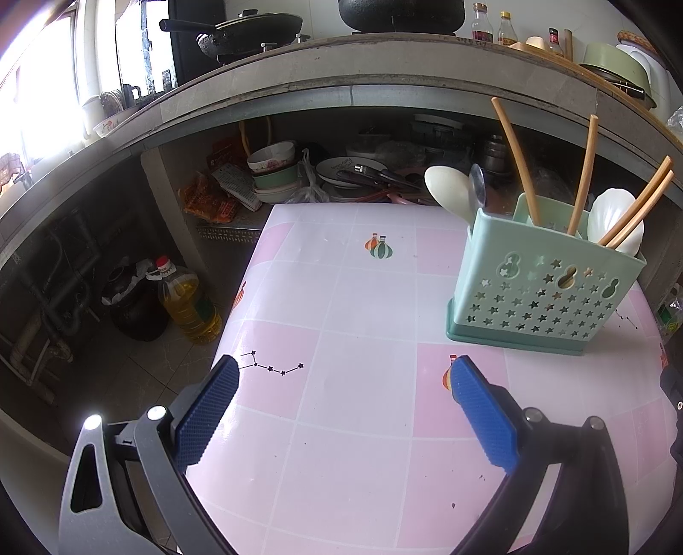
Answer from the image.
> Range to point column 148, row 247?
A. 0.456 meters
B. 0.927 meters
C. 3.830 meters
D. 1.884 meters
B
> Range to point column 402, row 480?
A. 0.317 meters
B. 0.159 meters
B
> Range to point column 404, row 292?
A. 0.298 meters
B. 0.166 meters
A
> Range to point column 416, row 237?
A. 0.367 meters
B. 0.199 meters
A
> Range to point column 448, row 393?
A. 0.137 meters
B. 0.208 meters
B
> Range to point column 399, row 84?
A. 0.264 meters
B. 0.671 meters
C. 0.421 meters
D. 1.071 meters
A
